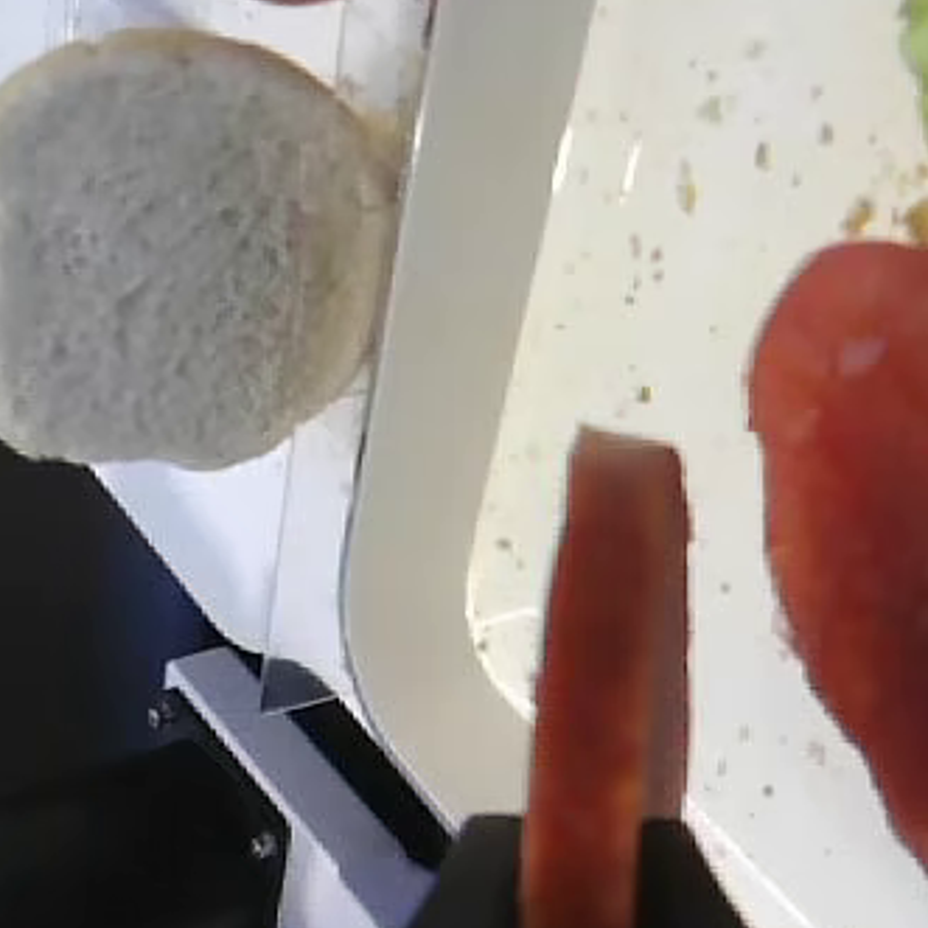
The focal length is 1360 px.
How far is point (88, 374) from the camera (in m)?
0.250
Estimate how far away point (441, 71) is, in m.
0.214
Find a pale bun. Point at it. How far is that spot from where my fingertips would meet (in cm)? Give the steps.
Where the fingertips would meet: pixel (580, 925), depth ~ 11.9 cm
Pale bun: pixel (161, 245), depth ~ 24.3 cm
Ahead = object depth - fingertip depth = 24.3 - 11.9 = 12.4 cm
Right of the fingertips ~ -7.4 cm
Down from the fingertips ~ -8.6 cm
Total distance = sqrt(ahead**2 + right**2 + down**2) = sqrt(12.4**2 + (-7.4)**2 + (-8.6)**2) = 16.8 cm
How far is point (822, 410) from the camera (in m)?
0.156
